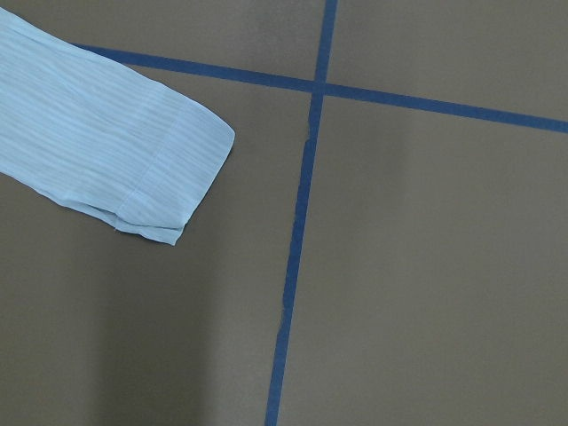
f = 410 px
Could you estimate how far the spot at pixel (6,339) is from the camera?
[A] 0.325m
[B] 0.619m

A

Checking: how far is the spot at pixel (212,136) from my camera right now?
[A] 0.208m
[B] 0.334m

B

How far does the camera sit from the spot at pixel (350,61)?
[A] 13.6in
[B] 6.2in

A

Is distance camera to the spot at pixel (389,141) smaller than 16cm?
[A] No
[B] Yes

A

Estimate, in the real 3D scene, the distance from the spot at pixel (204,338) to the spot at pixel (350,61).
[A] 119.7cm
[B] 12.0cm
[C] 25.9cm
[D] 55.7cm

C

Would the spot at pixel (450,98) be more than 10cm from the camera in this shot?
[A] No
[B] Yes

B

